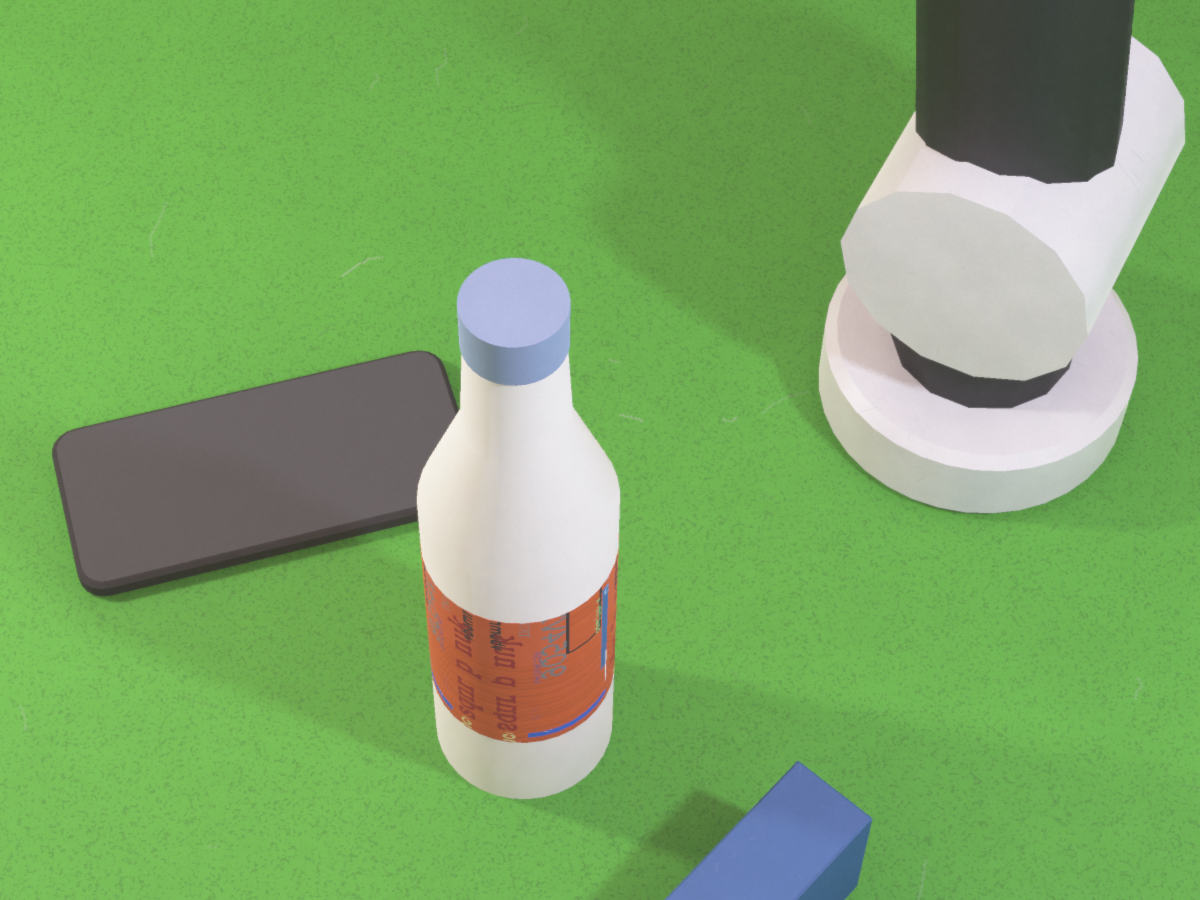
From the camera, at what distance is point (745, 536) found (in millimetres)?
898

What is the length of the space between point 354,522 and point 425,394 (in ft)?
0.198

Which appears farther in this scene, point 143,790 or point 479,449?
point 143,790

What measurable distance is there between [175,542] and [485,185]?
0.662 ft

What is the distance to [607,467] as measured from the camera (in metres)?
0.735

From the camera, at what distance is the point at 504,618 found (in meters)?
0.741

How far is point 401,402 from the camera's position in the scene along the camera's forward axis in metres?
0.919

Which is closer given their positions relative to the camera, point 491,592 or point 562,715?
point 491,592

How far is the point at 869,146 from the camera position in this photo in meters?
1.004

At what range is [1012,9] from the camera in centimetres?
73.4

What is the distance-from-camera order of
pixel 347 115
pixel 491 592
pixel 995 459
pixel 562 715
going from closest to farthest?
pixel 491 592, pixel 562 715, pixel 995 459, pixel 347 115

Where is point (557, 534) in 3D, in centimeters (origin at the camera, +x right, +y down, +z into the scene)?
(-1.2, 2.4, 71.7)

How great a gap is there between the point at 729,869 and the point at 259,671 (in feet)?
0.627

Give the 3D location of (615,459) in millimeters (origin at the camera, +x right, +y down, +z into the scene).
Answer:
(6, 3, 916)

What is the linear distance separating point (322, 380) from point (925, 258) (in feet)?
0.780

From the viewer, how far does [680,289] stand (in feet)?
3.153

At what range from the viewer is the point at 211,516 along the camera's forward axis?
890 millimetres

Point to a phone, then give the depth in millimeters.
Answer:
(251, 472), 901 millimeters
